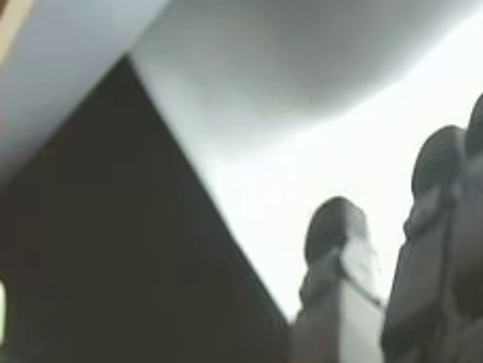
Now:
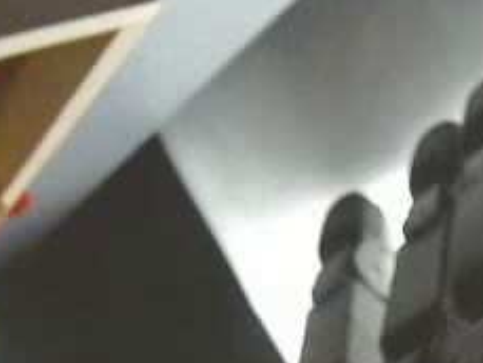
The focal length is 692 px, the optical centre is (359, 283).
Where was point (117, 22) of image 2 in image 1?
out of view
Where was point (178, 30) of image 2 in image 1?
out of view
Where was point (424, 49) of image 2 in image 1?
out of view
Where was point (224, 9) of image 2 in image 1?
out of view
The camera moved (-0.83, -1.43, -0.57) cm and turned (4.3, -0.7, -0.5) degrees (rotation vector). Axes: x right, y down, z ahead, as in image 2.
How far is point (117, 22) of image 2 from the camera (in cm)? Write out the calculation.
Same point in image 1: out of view, so can't triangulate
Estimated depth: about 17.6 cm
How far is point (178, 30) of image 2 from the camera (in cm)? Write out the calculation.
Same point in image 1: out of view, so can't triangulate
Estimated depth: about 30.3 cm
